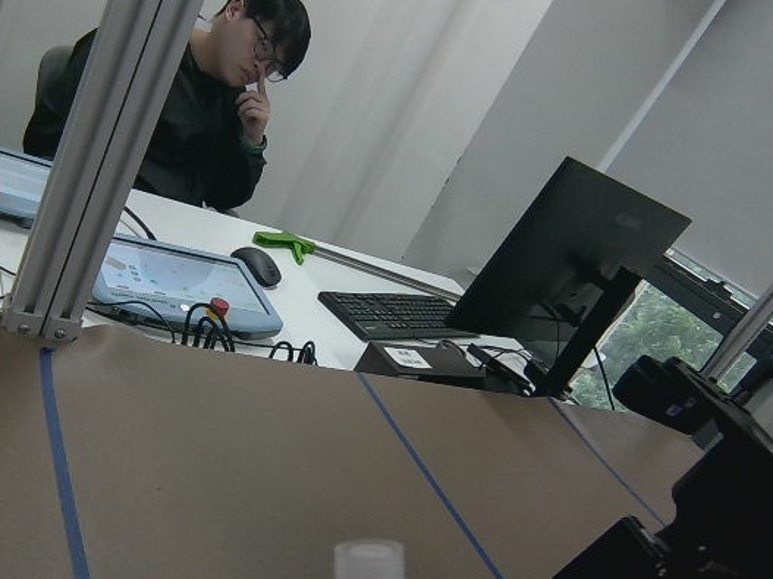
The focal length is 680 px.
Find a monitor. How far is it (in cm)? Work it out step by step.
Position in the image: (569, 266)
Endpoints: (516, 339), (628, 186)
Size in the image = √((628 - 516)² + (339 - 186)²) = 190 px
True size ≈ 31.3 cm
Distance from the camera = focal length × true size / size in the image = 680 × 31.3 / 190 = 112.0 cm
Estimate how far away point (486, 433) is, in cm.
91.0
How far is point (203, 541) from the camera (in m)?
0.52
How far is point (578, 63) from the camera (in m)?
2.37
